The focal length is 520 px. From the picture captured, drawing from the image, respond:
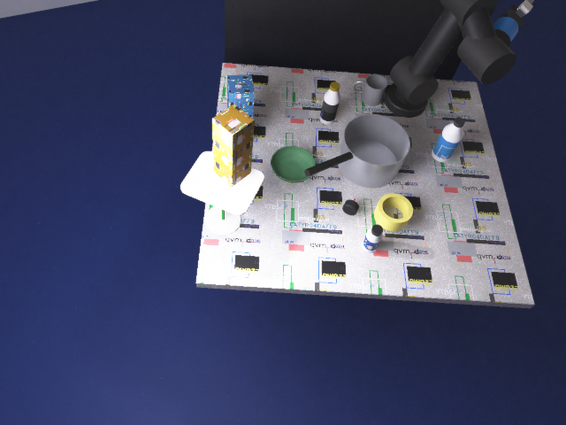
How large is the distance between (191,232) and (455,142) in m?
1.378

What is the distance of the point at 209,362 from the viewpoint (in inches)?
85.99

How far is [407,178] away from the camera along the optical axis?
63.81 inches

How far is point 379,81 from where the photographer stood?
1.768 meters

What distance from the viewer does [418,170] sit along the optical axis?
164.2 cm

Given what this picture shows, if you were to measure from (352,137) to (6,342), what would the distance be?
5.482 ft

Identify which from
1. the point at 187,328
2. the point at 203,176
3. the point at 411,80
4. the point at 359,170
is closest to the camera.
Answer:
the point at 203,176

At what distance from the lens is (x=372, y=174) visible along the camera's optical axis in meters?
1.529

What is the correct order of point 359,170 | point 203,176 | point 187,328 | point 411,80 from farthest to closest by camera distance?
point 187,328, point 411,80, point 359,170, point 203,176

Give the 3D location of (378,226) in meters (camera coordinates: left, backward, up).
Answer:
(-0.258, -1.402, -0.037)

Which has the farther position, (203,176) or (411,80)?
(411,80)

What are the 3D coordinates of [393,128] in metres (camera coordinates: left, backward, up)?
(-0.340, -1.611, 0.258)

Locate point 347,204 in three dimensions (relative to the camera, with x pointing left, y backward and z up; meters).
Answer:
(-0.184, -1.494, 0.022)

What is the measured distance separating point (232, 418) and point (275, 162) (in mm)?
1112

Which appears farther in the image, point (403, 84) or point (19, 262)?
point (19, 262)

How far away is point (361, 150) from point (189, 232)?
1.149 metres

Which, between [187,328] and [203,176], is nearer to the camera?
[203,176]

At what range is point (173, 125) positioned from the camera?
287.6 cm

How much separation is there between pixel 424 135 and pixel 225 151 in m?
0.799

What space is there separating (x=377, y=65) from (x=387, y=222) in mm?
878

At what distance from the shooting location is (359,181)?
1.569 metres

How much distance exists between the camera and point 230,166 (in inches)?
48.80

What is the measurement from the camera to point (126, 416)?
6.678 feet
